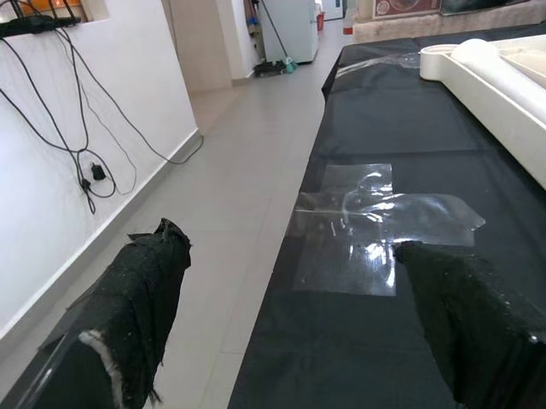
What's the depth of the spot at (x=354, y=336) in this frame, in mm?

The spot at (x=354, y=336) sits about 192 millimeters away.

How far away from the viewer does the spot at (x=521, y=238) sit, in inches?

Approximately 9.2 inches.

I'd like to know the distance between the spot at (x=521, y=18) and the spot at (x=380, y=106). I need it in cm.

My estimate is 84.2 centimeters.

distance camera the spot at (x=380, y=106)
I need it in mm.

Estimated at 456 millimeters.

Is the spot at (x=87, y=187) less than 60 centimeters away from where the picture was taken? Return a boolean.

False

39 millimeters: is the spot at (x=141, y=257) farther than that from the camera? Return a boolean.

True

